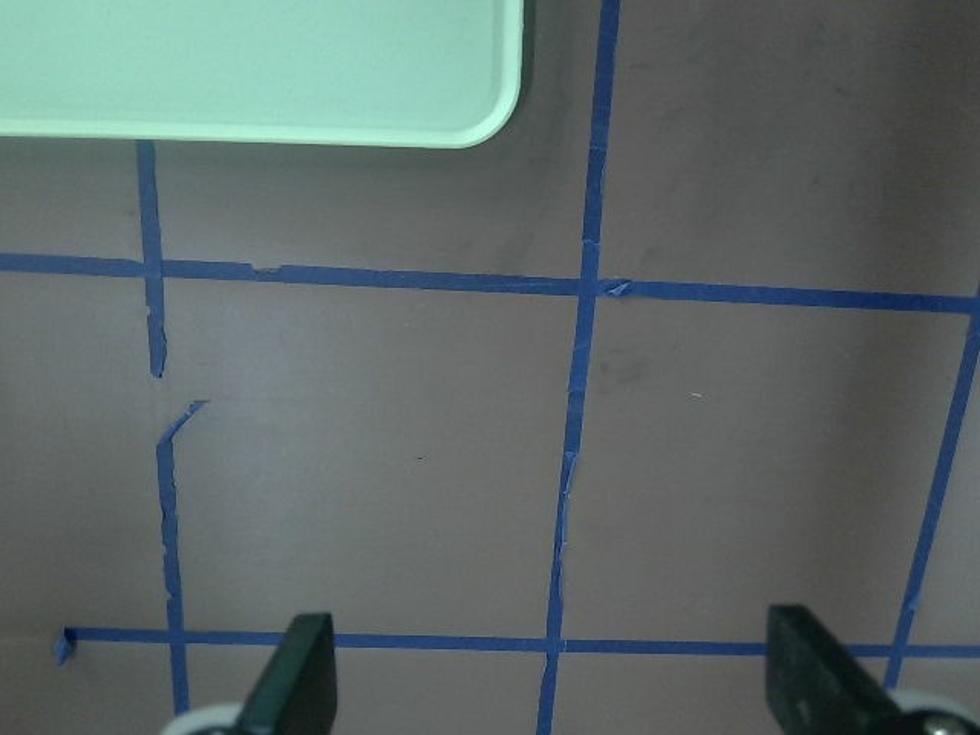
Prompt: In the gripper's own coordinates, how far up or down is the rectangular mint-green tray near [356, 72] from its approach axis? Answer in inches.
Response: up: 7.4 inches

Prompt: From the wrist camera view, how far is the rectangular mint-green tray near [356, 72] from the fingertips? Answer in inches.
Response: 12.0 inches

